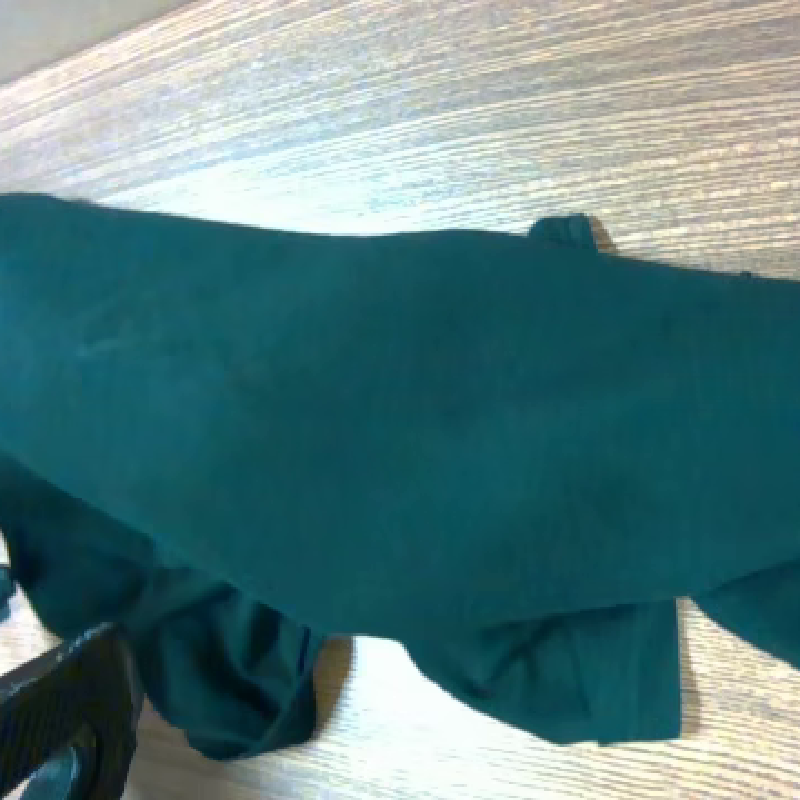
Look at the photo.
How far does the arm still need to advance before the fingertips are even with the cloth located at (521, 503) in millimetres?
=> Approximately 145mm
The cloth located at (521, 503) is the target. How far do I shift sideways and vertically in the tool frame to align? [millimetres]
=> 6mm right, then 68mm down
